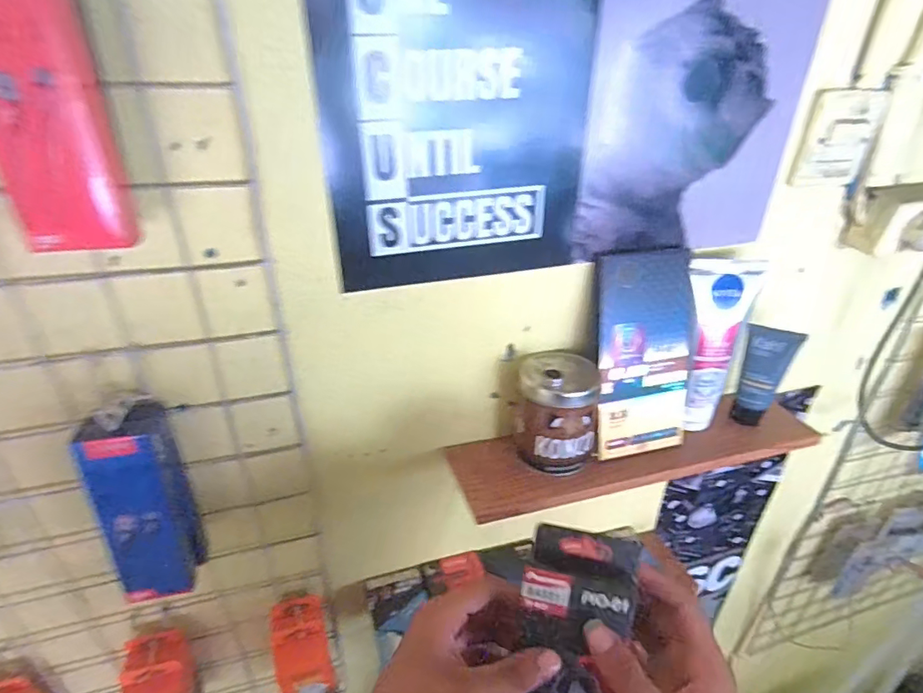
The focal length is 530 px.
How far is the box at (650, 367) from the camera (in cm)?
50.3
